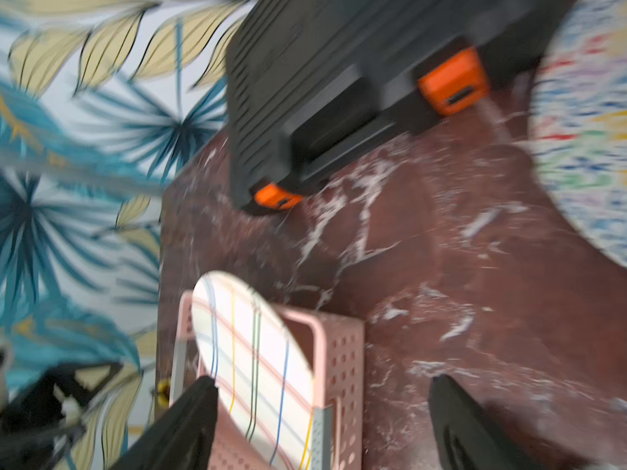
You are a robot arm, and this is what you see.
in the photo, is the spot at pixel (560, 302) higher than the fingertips Yes.
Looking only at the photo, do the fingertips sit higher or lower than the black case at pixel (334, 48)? The fingertips are lower in the photo.
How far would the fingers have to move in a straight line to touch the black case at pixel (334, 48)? My estimate: 28.4 centimetres.
